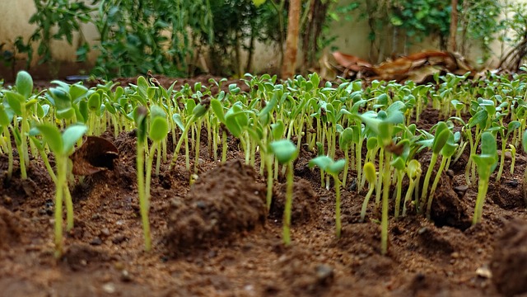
* **depth to the green seedling at (384, 142):** 29 centimetres
* **closer: the dead leaf on soil at (397, 67) or the thin stem at (142, 195):** the thin stem
* **Euclidean distance the dead leaf on soil at (397, 67) to the green seedling at (384, 142):** 68 centimetres
